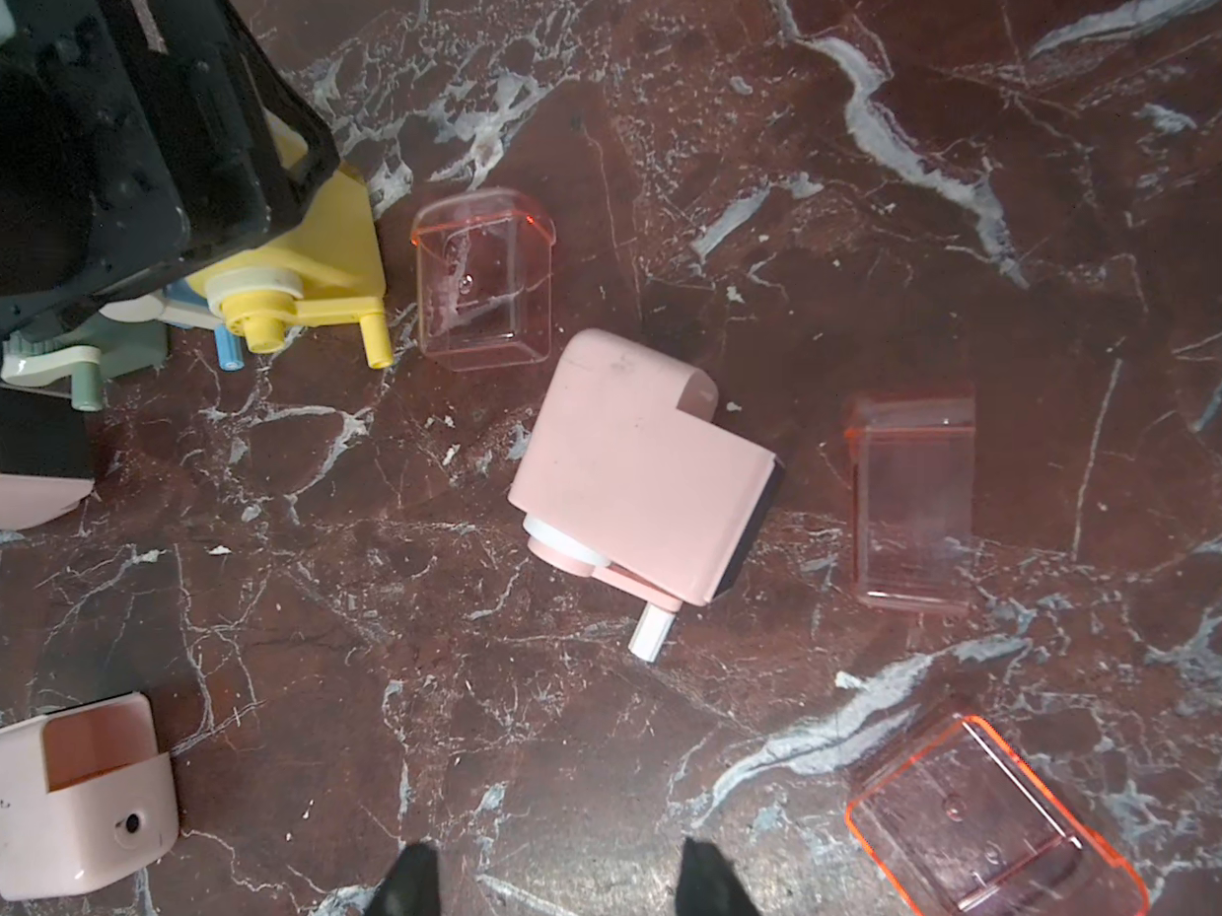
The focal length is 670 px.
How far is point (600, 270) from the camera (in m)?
0.28
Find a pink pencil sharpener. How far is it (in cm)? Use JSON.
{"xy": [639, 488], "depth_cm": 21.0}
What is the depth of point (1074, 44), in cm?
21.8
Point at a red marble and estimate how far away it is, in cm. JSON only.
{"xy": [1066, 176], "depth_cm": 21.8}
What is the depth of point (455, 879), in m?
0.29
